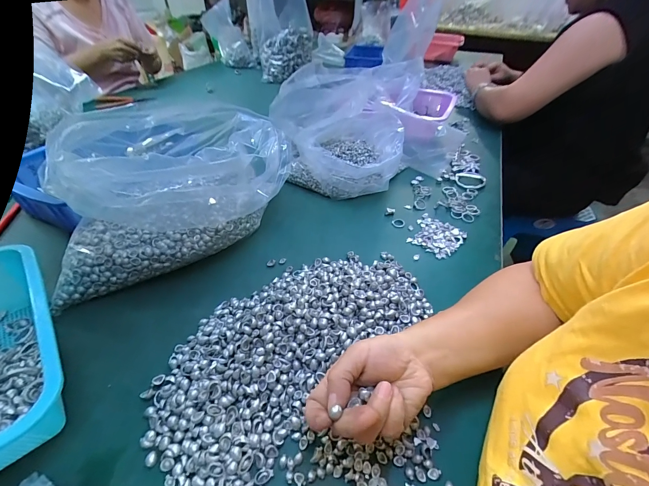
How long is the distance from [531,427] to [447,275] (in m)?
0.258

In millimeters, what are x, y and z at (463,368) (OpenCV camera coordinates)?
(131, 119, 276)

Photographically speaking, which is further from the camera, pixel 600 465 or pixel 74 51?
pixel 74 51

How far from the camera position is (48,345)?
27.8 cm

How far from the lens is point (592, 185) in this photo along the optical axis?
0.795 metres

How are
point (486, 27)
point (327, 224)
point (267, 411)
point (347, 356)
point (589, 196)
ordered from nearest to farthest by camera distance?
1. point (347, 356)
2. point (267, 411)
3. point (327, 224)
4. point (589, 196)
5. point (486, 27)

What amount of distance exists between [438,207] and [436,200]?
3.0cm

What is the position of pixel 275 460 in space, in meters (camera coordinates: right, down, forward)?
(-0.045, 0.197, 0.265)

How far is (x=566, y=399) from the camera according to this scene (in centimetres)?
18.6

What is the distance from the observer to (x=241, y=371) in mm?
307

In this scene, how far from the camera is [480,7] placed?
1.264m

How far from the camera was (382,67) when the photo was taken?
2.061 feet

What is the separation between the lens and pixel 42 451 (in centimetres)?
26.8

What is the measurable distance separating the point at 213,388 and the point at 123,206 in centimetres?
22.6

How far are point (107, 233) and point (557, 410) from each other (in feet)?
1.668

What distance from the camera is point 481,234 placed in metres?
0.483

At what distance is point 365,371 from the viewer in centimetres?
24.8

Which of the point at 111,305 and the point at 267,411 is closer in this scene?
the point at 267,411

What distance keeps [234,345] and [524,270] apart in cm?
33.5

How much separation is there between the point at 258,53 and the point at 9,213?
105.2 centimetres

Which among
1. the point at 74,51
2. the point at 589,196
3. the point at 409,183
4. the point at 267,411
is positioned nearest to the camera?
the point at 267,411

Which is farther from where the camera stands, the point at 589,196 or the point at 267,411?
the point at 589,196

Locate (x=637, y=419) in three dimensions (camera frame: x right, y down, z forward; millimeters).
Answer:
(161, 91, 150)
